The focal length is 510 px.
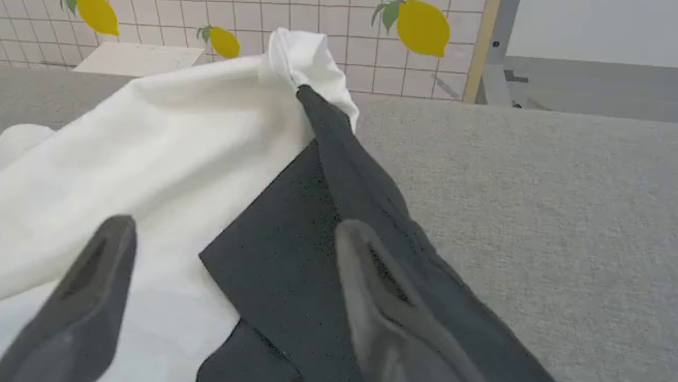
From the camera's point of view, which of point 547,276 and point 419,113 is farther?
point 419,113

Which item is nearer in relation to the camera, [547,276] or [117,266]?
[117,266]

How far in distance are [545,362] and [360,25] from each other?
0.721 m

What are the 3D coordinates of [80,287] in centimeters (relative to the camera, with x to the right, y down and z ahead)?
(-4.2, 1.6, 7.8)

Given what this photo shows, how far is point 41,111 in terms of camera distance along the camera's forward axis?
0.353 meters

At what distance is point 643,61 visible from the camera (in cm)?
103.4

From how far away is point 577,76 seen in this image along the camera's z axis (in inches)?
42.38

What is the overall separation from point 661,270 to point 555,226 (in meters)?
0.045

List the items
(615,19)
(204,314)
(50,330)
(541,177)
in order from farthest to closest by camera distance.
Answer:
(615,19), (541,177), (204,314), (50,330)

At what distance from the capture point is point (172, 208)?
24.2 cm

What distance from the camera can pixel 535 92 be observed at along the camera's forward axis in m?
1.094

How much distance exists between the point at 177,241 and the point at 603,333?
18.3 cm

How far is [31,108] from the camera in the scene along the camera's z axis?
0.359 metres

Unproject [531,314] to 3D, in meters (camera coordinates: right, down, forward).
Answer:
(0.078, 0.051, 0.238)

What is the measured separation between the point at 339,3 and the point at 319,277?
2.294ft

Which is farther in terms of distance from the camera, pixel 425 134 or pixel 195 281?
pixel 425 134

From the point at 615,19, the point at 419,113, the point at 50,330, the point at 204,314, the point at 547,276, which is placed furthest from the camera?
the point at 615,19

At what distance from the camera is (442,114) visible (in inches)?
14.63

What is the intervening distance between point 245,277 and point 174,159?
7.0 cm

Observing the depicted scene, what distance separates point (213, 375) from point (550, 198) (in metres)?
0.199

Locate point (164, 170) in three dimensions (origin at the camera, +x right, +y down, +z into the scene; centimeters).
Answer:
(-8.5, -1.0, 24.0)

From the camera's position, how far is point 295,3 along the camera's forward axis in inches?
33.36

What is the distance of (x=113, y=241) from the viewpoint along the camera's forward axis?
8.8 cm
